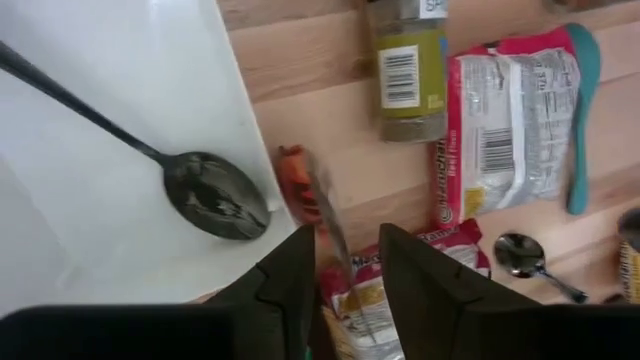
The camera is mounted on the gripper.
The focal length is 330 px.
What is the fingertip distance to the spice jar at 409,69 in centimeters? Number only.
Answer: 11.8
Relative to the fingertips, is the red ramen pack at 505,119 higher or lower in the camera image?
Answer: Higher.
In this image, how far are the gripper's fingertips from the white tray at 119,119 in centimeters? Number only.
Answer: 15.2
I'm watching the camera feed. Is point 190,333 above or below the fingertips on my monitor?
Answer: Below.
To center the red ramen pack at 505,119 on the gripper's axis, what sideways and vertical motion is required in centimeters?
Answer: 11.3 to the right; 2.2 up
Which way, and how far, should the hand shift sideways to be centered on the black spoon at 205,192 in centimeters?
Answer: 7.9 to the left
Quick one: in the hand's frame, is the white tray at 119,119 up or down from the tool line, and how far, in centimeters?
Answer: 2.8 up
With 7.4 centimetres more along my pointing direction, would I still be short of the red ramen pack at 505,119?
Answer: Yes.
